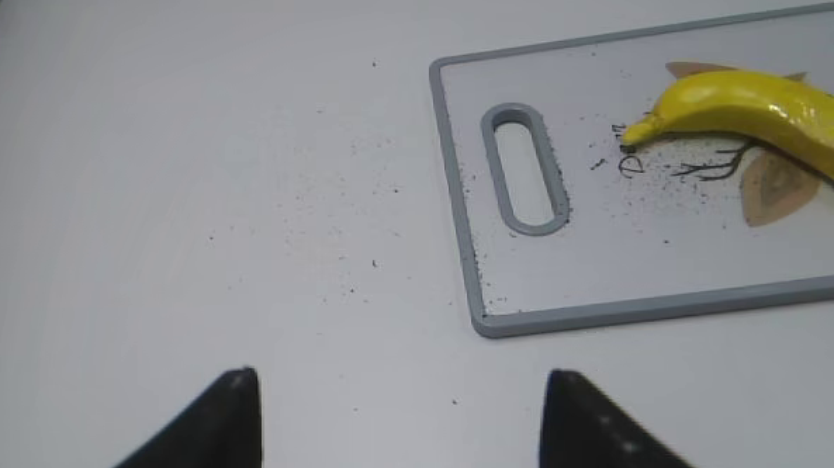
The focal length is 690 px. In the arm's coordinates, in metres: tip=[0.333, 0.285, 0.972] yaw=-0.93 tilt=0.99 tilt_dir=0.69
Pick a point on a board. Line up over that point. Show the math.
Board: at (595, 262)
Where the gripper would land: below the image
Gap right in the image ≈ 0.097 m
Gap up in the image ≈ 0.172 m
Image right, in the arm's axes = (cos(yaw), sin(yaw)) = (cos(-0.93), sin(-0.93)) = (0.598, -0.802)
Image up, in the arm's axes = (-sin(yaw), cos(yaw)) = (0.802, 0.598)
Move = gap right × image right + gap up × image up = 0.097 × (0.598, -0.802) + 0.172 × (0.802, 0.598) = (0.196, 0.025) m
Target = tip + move = (0.333, 0.285) + (0.196, 0.025) = (0.529, 0.310) m
Distance to move = √(0.196² + 0.025²) = 0.198 m
Lined up to begin with (within 0.02 m)? 0.198 ≥ 0.02, so no
